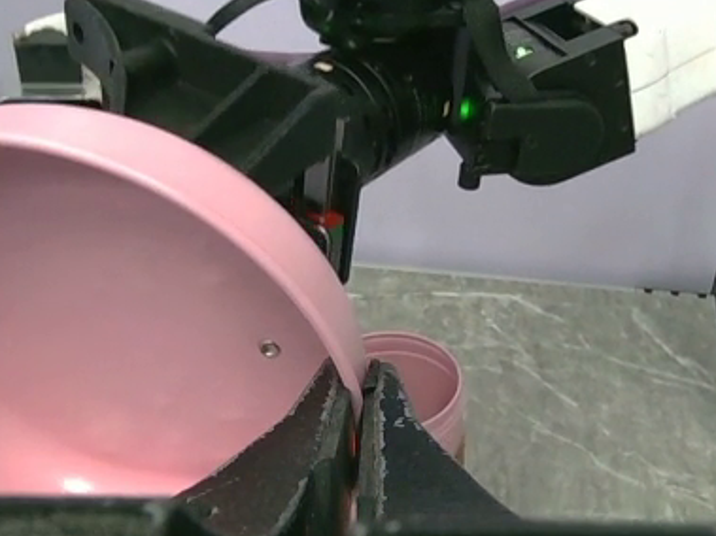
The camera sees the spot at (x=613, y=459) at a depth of 633 millimetres.
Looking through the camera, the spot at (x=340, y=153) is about 236 millimetres away.
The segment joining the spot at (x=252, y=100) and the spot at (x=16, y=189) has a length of 82 millimetres.
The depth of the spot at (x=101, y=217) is 144 millimetres.
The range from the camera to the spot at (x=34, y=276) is 154 millimetres.
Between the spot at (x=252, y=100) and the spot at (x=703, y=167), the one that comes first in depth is the spot at (x=252, y=100).
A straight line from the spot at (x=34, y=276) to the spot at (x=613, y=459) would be 584 millimetres long.
